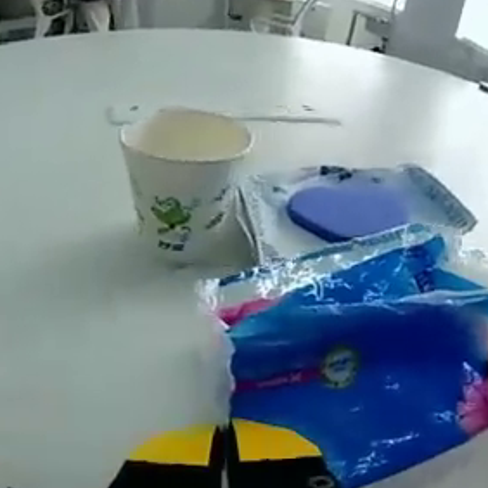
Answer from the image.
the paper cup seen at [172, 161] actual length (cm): 8.8
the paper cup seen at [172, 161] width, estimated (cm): 6.2
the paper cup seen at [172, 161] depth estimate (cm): 17.3
